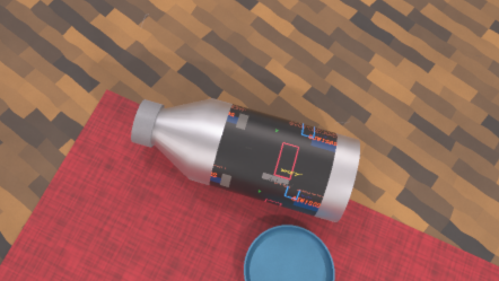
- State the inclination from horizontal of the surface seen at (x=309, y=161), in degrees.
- 9°
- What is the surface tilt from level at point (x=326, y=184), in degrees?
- 30°
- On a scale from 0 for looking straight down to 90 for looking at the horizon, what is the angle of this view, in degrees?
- 20°
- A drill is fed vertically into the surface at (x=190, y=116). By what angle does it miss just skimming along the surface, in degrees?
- 60°
